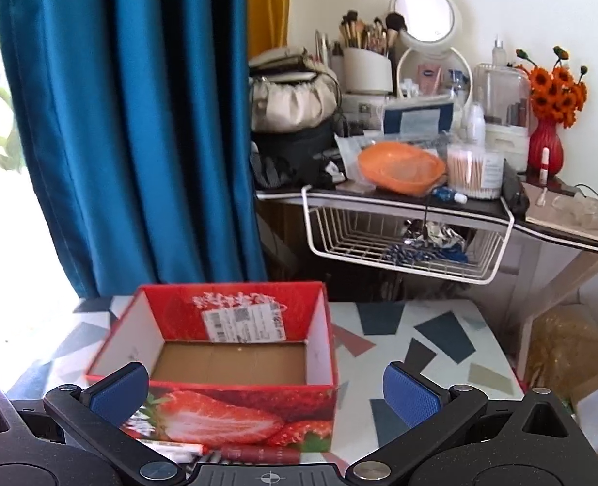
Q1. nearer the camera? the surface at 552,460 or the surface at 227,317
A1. surface at 552,460

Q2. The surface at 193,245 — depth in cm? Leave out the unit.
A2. 66.7

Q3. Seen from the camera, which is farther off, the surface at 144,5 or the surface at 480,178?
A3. surface at 480,178

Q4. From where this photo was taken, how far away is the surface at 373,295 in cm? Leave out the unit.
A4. 96.0

